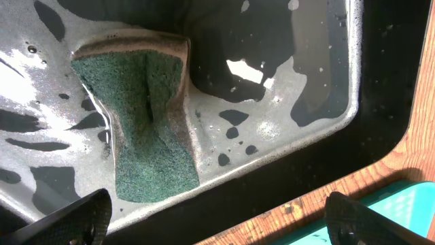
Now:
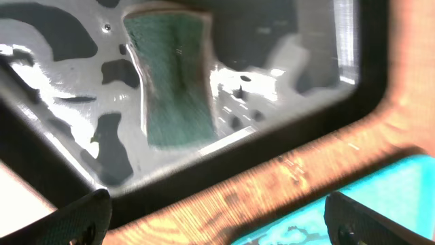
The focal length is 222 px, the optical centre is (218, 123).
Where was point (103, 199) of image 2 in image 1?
on the gripper
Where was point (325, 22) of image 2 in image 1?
[326, 46]
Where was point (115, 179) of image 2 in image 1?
hidden
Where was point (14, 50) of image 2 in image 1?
out of view
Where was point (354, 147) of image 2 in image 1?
hidden
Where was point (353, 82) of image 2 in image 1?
[351, 109]
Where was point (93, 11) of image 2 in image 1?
[32, 43]
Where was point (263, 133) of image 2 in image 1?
[253, 167]
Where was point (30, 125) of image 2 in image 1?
out of view
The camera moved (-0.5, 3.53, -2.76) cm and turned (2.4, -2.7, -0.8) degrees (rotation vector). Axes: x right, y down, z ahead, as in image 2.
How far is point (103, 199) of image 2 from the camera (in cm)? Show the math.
Match in image 1: it moves with the camera, so can't triangulate
Depth: about 8.9 cm
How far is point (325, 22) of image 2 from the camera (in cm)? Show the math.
Match in image 1: (326, 46)
Lens distortion: small
Without the rotation = (326, 46) rotated by (-2.4, 2.7, 0.8) degrees = (339, 56)
Shift in y = 56 - 22 = 34 px
Pixels from centre = 56 - 123 = -67 px
Depth = (focal length * move down - pixels from centre * move ahead) / shift = (222 * 3.53 - (-67) * (-2.76)) / 34 = (783.66 - 184.92) / 34 = 598.74 / 34 = 17.6 cm
